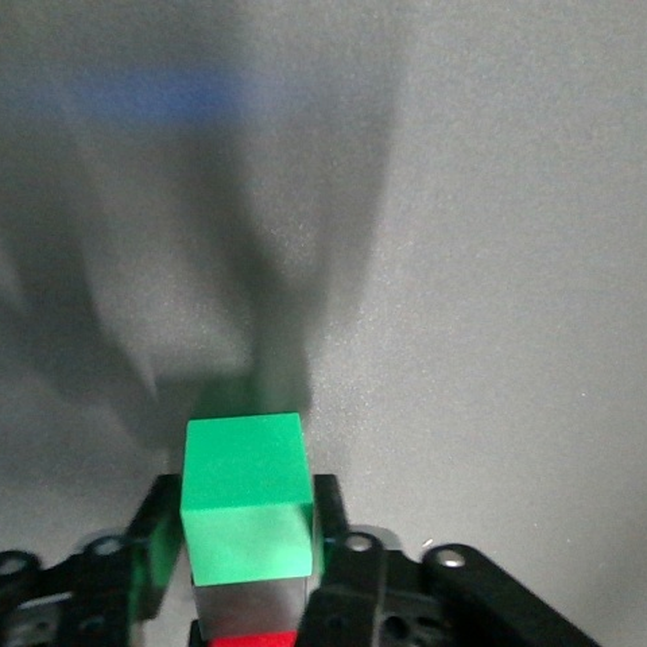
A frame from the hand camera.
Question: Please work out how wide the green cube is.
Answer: about 3.3 centimeters

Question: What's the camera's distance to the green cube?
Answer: about 13.5 centimeters

